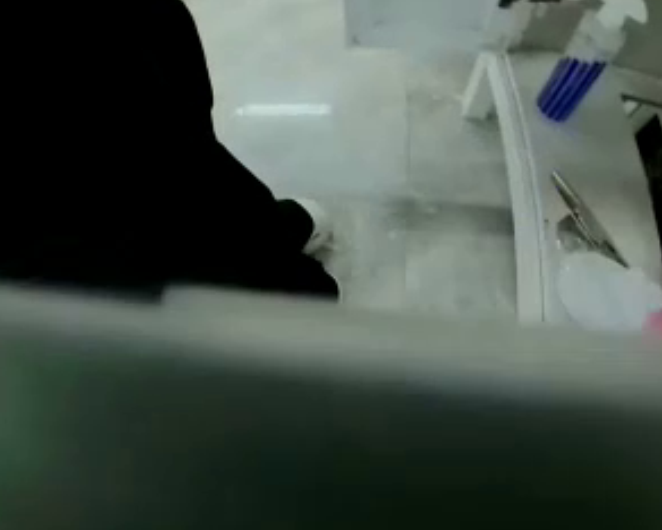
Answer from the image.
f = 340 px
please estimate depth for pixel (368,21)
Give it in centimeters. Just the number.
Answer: 54.5
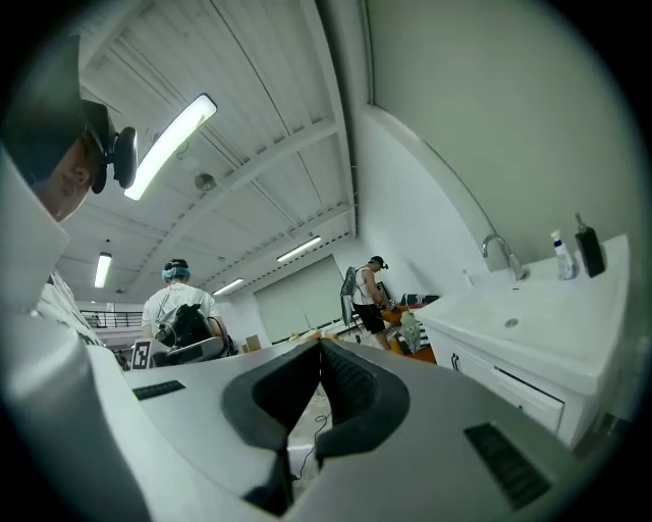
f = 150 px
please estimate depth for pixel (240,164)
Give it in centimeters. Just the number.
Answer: 152.6
